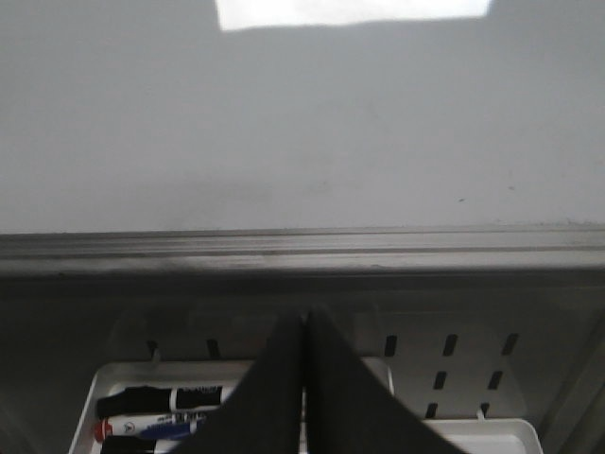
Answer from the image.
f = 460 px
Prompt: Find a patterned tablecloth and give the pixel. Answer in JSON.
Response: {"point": null}

